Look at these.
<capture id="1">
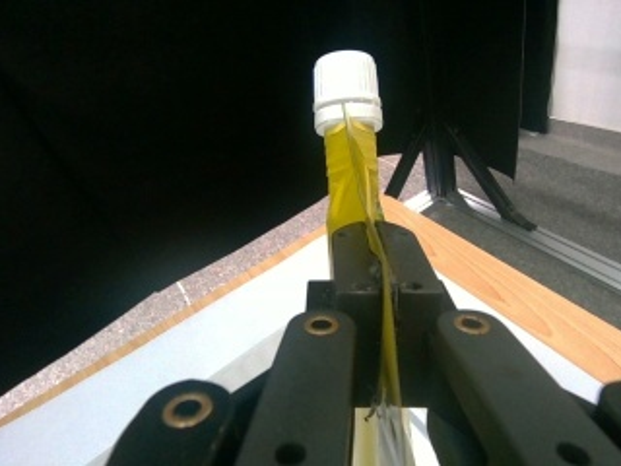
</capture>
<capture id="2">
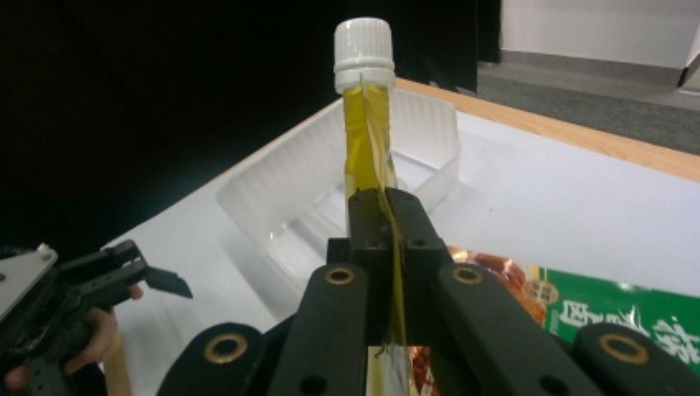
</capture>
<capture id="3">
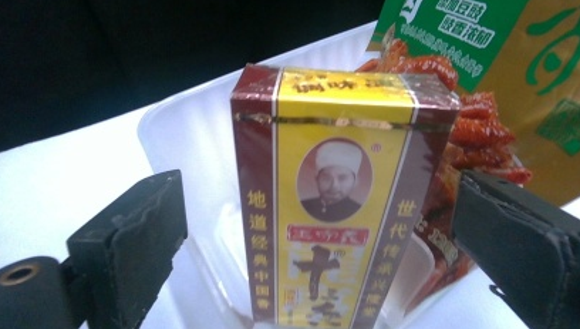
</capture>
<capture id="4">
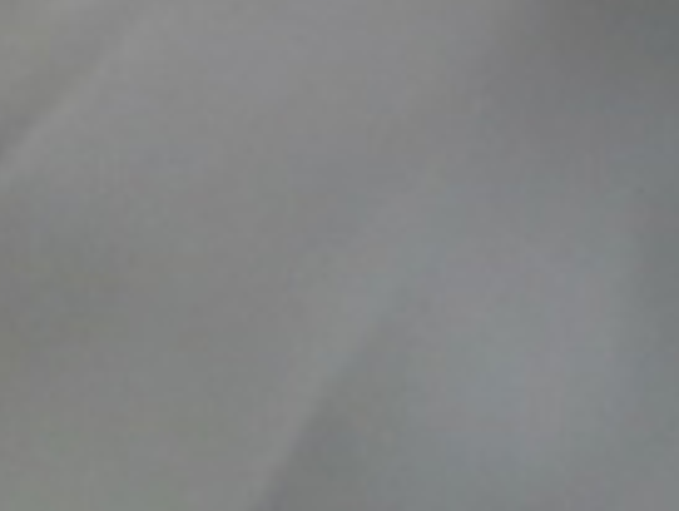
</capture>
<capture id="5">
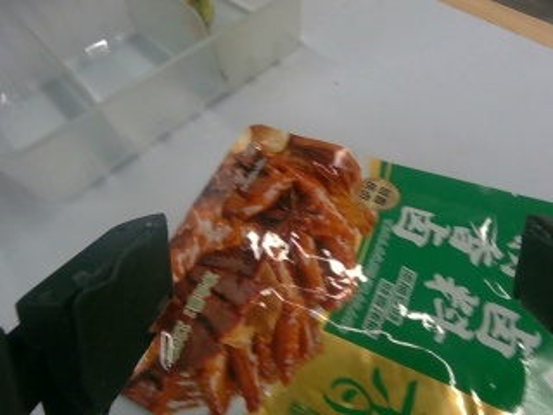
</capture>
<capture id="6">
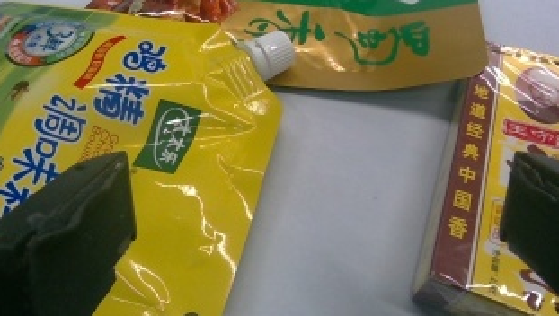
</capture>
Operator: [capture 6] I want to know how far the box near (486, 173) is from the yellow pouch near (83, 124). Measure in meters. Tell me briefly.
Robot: 0.16 meters
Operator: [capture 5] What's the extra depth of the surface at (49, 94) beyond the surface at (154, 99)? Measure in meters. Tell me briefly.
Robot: About 0.07 meters.
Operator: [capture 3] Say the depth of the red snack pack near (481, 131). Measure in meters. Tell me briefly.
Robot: Depth: 0.12 meters.
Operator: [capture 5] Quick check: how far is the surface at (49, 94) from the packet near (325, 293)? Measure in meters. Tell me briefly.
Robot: Somewhere around 0.27 meters.
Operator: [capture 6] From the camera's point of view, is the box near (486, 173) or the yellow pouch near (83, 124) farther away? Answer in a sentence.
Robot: The yellow pouch, it's more distant.
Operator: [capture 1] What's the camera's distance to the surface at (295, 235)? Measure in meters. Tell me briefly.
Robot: Around 1.60 meters.
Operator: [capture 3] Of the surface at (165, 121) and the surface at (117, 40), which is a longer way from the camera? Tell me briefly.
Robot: Probably the surface at (117, 40).
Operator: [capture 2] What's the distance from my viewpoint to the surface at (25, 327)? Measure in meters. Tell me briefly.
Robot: 0.25 meters.
